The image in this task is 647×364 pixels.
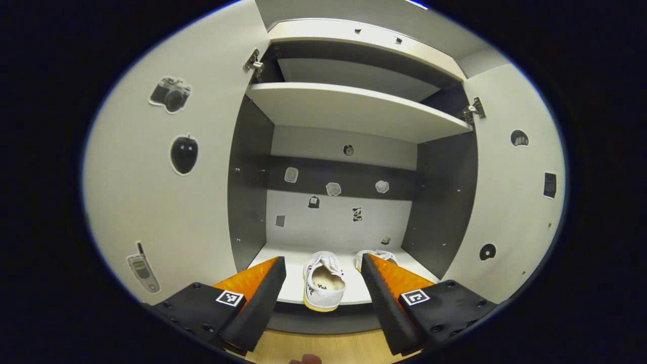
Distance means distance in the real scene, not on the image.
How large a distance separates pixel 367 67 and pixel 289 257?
625 millimetres

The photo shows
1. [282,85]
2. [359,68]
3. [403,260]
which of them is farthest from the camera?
[403,260]

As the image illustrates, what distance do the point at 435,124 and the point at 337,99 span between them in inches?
8.93

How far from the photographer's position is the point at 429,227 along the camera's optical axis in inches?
14.73

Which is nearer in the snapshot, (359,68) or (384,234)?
(359,68)

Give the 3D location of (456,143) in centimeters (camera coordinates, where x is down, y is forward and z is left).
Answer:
(-11.4, 28.1, -32.6)

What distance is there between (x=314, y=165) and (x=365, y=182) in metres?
0.167

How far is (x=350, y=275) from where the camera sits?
34.5 centimetres

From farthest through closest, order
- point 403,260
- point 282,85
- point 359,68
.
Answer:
point 403,260 → point 359,68 → point 282,85

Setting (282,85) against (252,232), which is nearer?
(282,85)

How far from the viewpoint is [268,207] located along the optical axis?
1.604ft

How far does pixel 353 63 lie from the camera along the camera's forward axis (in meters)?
0.284

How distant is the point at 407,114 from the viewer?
0.873 feet

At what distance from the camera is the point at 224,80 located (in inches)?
5.09

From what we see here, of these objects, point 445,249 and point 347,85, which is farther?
point 347,85

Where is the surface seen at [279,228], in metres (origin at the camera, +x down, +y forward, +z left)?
(0.163, 0.500, 0.143)

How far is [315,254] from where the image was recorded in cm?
37.8

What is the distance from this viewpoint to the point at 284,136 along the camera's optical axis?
45.7cm

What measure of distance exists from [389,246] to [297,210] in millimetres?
366

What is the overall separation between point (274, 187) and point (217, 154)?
318mm

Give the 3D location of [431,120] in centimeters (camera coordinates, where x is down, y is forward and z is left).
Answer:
(-15.3, 25.8, -22.8)

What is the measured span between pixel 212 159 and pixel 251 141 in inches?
6.33

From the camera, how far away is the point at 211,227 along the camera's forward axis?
0.535ft
